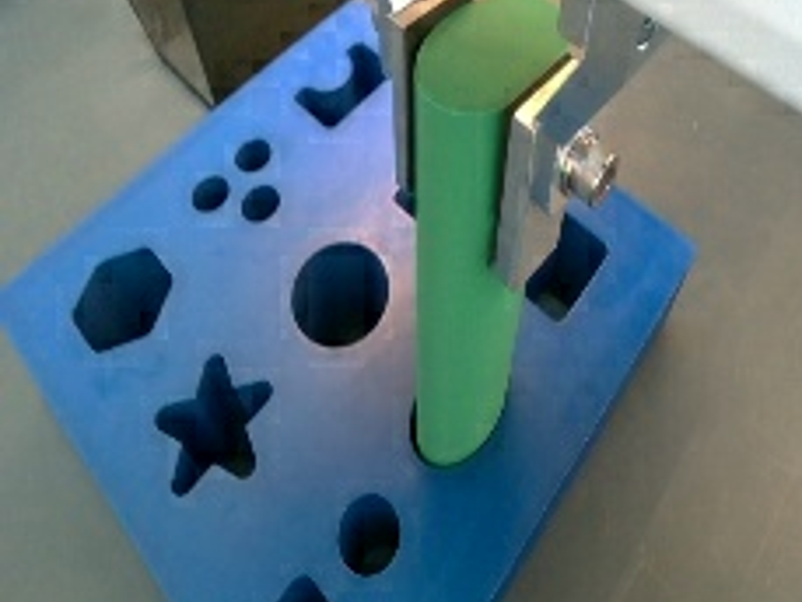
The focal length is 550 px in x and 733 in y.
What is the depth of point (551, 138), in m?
0.11
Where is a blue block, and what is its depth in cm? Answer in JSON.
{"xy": [264, 467], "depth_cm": 20.9}
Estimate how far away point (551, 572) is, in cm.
23.9
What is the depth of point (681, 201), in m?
0.33
